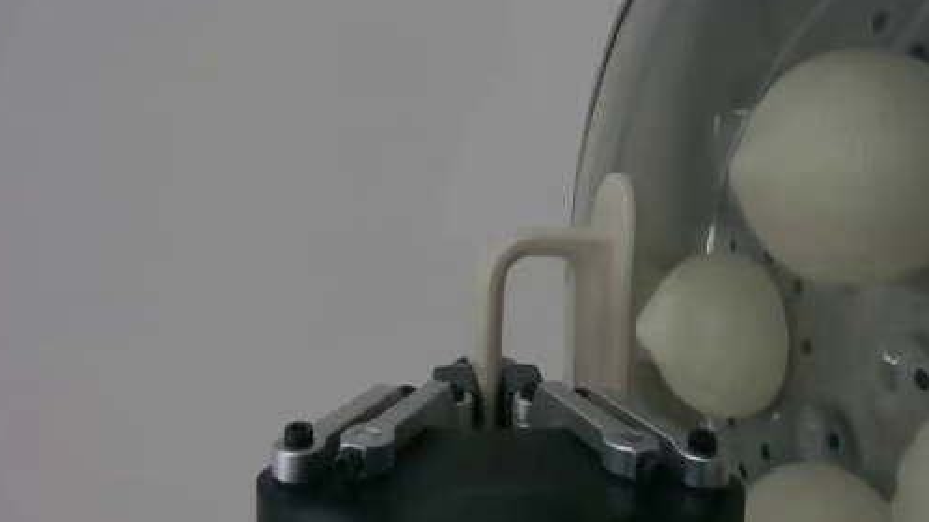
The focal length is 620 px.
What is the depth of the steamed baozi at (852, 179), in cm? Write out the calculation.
True span ≈ 7.5 cm
Opposite edges: (839, 50), (863, 284)
Apparent span = √((863 − 839)² + (284 − 50)²) = 235 px
Depth = focal length × true span / apparent span = 620 × 7.5 / 235 = 19.8 cm
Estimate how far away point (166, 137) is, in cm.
45.9
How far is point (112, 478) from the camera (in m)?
0.47
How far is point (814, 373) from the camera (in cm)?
24.6
